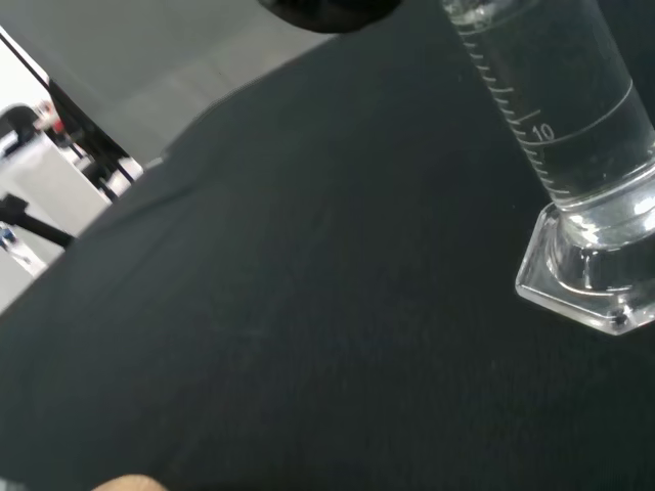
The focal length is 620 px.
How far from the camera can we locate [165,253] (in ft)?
1.738

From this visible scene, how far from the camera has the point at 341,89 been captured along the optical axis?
61.4 centimetres

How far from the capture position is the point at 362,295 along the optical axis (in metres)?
0.299

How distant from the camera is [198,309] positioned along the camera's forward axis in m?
0.397

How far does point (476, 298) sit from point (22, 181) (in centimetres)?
259.9

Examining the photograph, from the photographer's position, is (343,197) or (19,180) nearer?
(343,197)

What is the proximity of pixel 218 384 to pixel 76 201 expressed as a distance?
253.9 cm

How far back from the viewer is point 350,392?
0.814ft

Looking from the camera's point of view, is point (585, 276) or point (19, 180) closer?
point (585, 276)

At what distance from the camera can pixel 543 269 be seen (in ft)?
0.738

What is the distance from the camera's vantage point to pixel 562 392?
0.630 ft

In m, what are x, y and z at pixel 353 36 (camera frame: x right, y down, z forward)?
(0.029, -0.261, 0.776)

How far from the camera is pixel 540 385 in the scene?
0.651 feet

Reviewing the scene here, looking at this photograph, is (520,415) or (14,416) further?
(14,416)

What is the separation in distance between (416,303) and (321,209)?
15.5cm

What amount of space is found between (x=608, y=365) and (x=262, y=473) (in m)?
0.132

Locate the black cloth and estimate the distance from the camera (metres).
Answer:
(257, 339), 0.324 metres

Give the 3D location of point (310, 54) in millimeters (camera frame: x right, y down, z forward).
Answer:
(-27, -259, 844)
